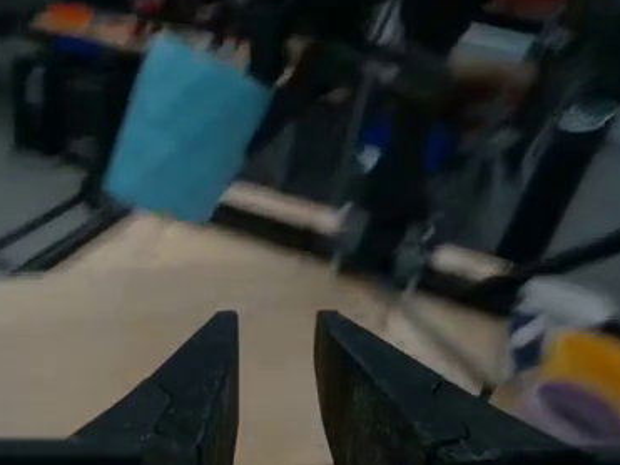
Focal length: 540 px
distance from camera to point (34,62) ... 2.95 m
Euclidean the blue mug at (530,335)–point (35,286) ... 0.51 m
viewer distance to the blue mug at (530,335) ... 0.62 m
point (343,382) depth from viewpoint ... 0.09 m
